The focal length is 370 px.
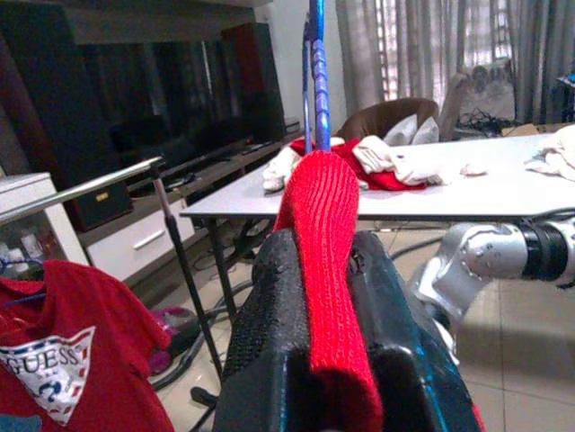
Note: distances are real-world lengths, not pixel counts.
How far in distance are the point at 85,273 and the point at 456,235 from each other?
666 millimetres

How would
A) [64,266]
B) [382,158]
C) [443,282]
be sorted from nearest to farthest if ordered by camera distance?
1. [443,282]
2. [64,266]
3. [382,158]

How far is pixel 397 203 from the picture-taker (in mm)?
879

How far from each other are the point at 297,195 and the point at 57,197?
2.752 ft

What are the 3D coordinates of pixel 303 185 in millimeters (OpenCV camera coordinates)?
(3, -7, 85)

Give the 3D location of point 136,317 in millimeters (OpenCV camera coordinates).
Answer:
(-325, 214, 761)

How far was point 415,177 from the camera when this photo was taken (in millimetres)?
920

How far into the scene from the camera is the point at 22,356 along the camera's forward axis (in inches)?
27.51

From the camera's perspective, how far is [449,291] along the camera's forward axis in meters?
0.368

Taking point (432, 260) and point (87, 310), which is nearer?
point (432, 260)

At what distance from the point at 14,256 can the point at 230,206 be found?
0.777 meters

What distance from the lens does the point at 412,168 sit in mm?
933

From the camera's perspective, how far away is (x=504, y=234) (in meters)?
0.367

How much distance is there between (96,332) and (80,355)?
0.057 m

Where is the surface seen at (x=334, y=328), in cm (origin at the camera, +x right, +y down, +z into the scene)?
(0.7, 1.8, 5.7)

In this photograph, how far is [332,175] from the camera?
0.085 metres

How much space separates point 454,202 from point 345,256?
32.90 inches

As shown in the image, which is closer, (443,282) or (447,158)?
(443,282)

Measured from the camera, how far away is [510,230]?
37.1 centimetres

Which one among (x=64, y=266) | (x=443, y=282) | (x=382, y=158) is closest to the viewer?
(x=443, y=282)

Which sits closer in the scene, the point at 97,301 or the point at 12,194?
the point at 97,301

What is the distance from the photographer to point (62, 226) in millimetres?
1295

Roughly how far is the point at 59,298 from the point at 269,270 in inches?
31.03
